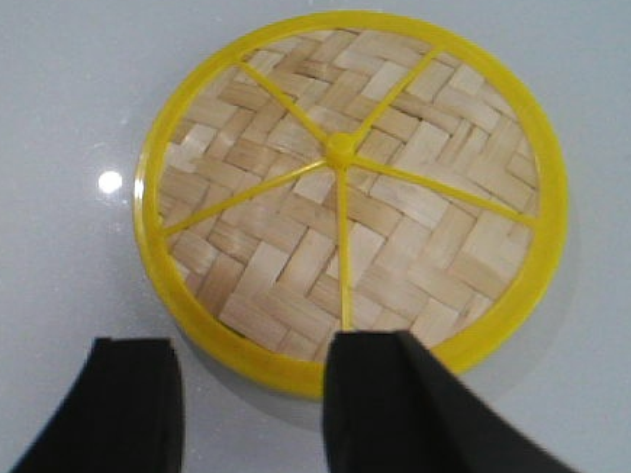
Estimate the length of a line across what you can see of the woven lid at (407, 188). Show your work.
True size ≈ 21.6 cm
Edge pixels: (137, 237), (560, 161)
Size in the image = √((560 − 137)² + (237 − 161)²) = 430 px
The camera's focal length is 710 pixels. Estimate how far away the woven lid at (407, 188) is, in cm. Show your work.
Depth = focal length × true size ÷ size in the image = 710 × 21.6 ÷ 430 = 35.7 cm
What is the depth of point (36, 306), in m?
0.375
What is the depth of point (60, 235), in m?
0.392
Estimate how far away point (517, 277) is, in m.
0.334
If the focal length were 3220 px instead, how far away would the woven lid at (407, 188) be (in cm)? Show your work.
Depth = focal length × true size ÷ size in the image = 3220 × 21.6 ÷ 430 = 161.7 cm
